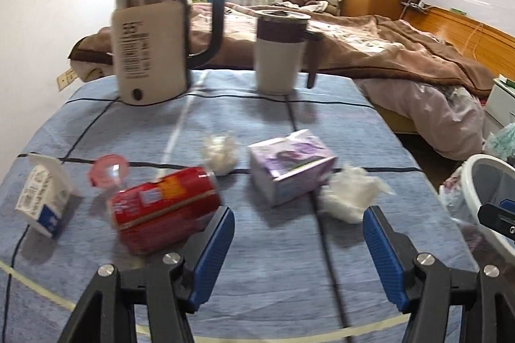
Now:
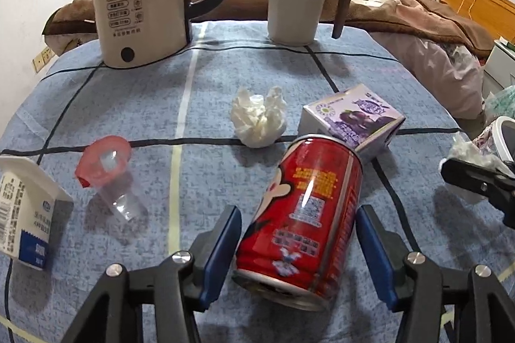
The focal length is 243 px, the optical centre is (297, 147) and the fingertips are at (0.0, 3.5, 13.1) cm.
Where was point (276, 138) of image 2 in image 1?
[230, 170]
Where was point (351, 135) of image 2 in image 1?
[278, 169]
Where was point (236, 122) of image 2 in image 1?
[202, 155]
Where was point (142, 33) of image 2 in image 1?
[149, 78]
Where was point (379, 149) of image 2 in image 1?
[315, 183]
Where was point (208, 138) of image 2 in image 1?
[184, 166]
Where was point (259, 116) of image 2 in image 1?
[217, 152]
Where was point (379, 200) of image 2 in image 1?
[302, 224]
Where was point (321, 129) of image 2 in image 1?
[256, 164]
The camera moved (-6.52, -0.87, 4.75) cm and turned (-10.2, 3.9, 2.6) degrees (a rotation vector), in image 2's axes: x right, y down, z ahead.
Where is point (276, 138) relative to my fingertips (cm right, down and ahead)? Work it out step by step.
Same point in image 1: (230, 170)
Lens distortion: small
Without the rotation = (230, 170) rotated by (10.2, -3.9, -2.6) degrees = (212, 130)
Shift in x = 212 - 276 = -64 px
Pixels from centre = 212 - 297 = -85 px
Depth = (focal length · move right - pixels from centre · move ahead) / shift = (243 · (-6.52) - (-85) · 4.75) / (-64) = (-1584.36 - (-403.75)) / (-64) = -1180.61 / (-64) = 18.4 cm
Right of the camera = (x - centre x) · depth / focal length = (276 - 297) · 18.4 / 243 = -1.6 cm
Down from the camera = (y - centre y) · depth / focal length = (138 - 147) · 18.4 / 243 = -0.7 cm
From the fingertips = (right, down, depth) - fingertips = (-1.6, -0.7, 18.4) - (0.0, 3.5, 13.1) = (-1.6, -4.2, 5.3) cm
Would closing now pinch that exact spot? no
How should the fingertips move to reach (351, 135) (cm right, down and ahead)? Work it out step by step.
Same point in image 1: (278, 169)
Lens distortion: small
Without the rotation = (278, 169) rotated by (10.2, -3.9, -2.6) degrees = (261, 127)
Shift in x = 261 - 351 = -90 px
Pixels from centre = 261 - 297 = -36 px
Depth = (focal length · move right - pixels from centre · move ahead) / shift = (243 · (-6.52) - (-36) · 4.75) / (-90) = (-1584.36 - (-171)) / (-90) = -1413.36 / (-90) = 15.7 cm
Right of the camera = (x - centre x) · depth / focal length = (351 - 297) · 15.7 / 243 = 3.5 cm
Down from the camera = (y - centre y) · depth / focal length = (135 - 147) · 15.7 / 243 = -0.8 cm
From the fingertips = (right, down, depth) - fingertips = (3.5, -0.8, 15.7) - (0.0, 3.5, 13.1) = (3.5, -4.3, 2.6) cm
Would closing now pinch that exact spot? no
